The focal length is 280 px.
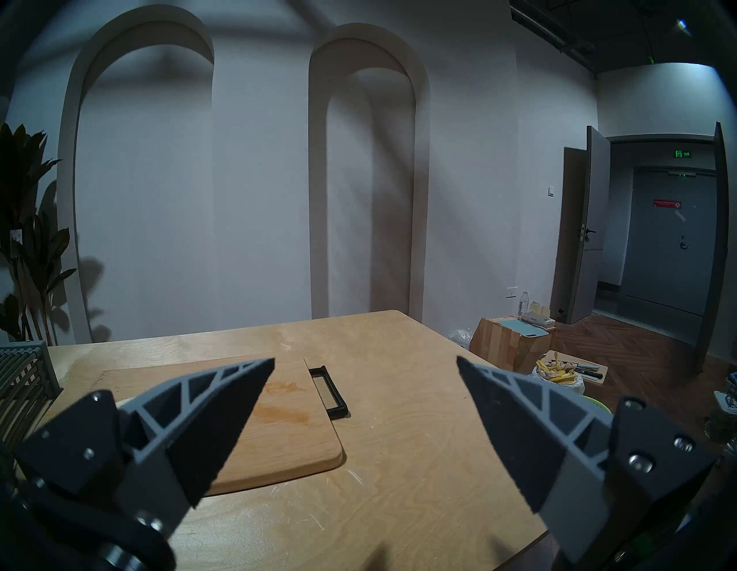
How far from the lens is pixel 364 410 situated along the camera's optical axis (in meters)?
0.367

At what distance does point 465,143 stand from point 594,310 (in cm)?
295.3

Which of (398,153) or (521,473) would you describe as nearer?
(521,473)

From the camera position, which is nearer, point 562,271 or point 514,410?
point 514,410

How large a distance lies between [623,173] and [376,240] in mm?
4998

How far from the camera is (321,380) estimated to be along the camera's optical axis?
42.6 cm

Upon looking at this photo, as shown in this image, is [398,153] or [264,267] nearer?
[264,267]

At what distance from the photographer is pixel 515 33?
213.8cm

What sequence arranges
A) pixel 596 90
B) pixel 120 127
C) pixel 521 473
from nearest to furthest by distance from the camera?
pixel 521 473
pixel 120 127
pixel 596 90

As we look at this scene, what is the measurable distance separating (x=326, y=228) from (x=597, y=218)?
298.1 centimetres

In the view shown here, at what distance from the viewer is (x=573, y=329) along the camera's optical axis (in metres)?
2.654

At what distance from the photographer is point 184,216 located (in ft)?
4.769

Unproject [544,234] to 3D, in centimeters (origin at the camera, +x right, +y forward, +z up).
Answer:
(184.1, 270.7, 52.9)

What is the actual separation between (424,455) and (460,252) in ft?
6.179

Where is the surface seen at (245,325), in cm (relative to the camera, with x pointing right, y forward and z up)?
(-67.6, 156.1, -21.9)

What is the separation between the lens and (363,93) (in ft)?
5.600

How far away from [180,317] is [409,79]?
2149 mm

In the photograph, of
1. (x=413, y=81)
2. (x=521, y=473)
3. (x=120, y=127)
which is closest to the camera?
(x=521, y=473)

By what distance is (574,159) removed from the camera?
2690mm

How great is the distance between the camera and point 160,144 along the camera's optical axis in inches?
52.10

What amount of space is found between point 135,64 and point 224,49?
54.4cm

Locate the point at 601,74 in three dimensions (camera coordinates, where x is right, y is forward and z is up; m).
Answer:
(2.947, 2.619, 2.638)

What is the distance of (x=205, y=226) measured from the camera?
1.510 meters
